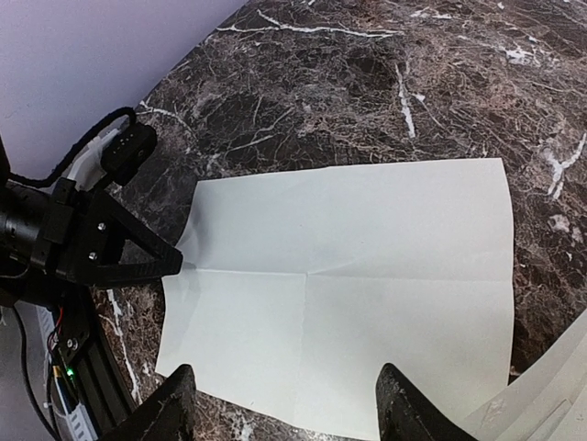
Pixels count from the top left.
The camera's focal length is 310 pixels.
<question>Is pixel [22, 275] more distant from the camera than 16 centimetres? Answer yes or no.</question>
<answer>yes</answer>
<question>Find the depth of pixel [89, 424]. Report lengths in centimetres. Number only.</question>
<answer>23.4</answer>
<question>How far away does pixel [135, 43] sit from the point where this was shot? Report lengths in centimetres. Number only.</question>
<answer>38.1</answer>
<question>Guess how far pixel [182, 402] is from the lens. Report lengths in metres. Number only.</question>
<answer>0.078</answer>
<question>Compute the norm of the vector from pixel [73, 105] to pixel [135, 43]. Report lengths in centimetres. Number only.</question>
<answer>13.1</answer>
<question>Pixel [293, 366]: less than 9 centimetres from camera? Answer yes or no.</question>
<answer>no</answer>
